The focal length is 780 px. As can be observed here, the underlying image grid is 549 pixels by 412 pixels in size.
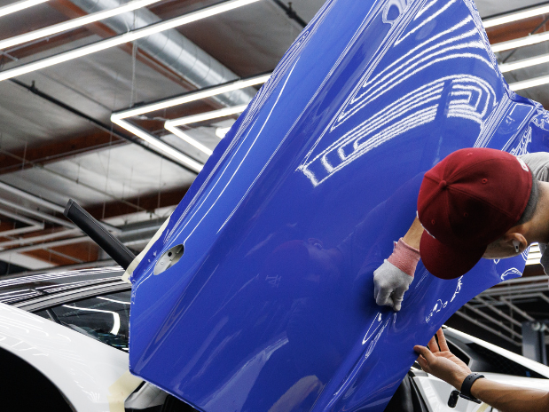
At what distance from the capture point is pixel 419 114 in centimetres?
191

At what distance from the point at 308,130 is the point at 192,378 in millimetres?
581

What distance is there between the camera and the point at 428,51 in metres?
1.94

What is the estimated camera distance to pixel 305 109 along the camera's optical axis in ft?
5.57

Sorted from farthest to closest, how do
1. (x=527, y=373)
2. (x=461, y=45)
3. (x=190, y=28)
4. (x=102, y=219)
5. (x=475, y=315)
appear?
1. (x=475, y=315)
2. (x=102, y=219)
3. (x=190, y=28)
4. (x=527, y=373)
5. (x=461, y=45)

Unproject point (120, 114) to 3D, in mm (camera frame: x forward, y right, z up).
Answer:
(7325, -1405, 839)

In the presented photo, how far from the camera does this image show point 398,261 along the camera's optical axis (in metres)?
1.75

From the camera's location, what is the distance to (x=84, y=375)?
4.98 feet

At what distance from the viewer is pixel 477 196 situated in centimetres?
141

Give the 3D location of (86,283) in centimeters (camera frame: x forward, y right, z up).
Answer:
(210, -49, -21)

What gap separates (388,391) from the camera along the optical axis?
70.7 inches

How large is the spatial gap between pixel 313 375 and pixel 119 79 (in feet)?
25.3

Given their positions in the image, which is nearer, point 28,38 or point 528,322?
point 28,38

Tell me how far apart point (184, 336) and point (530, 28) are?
6.72m

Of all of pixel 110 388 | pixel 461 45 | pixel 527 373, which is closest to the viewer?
pixel 110 388

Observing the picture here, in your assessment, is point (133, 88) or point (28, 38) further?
point (133, 88)

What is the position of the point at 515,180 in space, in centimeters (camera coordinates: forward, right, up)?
(144, 46, 5)

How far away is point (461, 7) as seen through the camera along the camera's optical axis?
2.06 metres

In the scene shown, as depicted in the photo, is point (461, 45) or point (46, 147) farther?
point (46, 147)

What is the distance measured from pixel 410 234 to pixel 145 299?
665 mm

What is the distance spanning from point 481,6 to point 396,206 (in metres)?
6.19

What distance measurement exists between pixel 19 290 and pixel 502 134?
1.35m

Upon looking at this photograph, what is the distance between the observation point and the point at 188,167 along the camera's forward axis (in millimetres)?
8860
